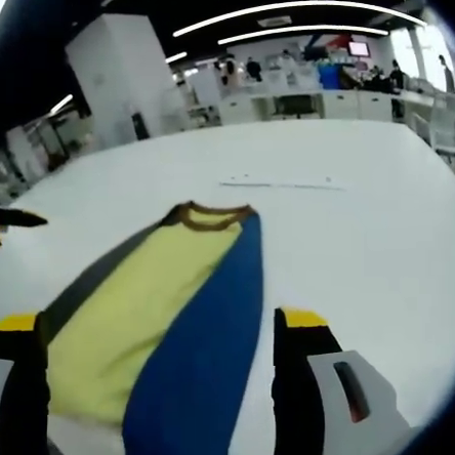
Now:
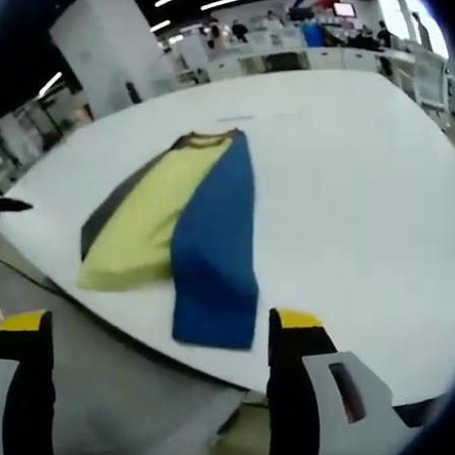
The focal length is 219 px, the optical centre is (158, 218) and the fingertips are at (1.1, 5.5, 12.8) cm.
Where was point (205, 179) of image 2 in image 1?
[200, 289]
